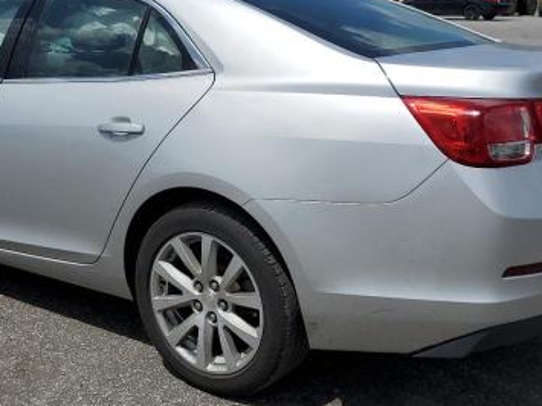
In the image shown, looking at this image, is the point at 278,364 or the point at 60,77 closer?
the point at 278,364

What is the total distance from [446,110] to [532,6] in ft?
111

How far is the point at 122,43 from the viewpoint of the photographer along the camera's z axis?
3272mm

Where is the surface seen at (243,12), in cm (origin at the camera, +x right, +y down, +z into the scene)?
(-10, -72, 306)

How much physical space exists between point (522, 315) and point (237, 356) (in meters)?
1.00

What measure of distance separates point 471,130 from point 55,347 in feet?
6.64

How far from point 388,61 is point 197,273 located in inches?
40.2

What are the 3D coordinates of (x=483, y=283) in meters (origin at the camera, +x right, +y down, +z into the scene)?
(0.65, 0.25, 2.55)

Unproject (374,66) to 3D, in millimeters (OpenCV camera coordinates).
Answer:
(341, -451, 2711)

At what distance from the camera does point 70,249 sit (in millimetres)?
3386

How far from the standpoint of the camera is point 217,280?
2.97m

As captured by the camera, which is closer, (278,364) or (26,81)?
(278,364)

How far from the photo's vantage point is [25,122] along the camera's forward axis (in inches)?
134

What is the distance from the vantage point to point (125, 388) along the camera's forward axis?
3164mm

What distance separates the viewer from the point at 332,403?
10.1 ft

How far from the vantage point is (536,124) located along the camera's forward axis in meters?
2.62

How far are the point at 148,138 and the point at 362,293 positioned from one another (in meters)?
0.99

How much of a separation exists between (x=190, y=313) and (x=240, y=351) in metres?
0.27

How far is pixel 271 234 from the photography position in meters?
2.75

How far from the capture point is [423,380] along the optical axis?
3.25 m

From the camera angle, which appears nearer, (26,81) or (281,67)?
(281,67)
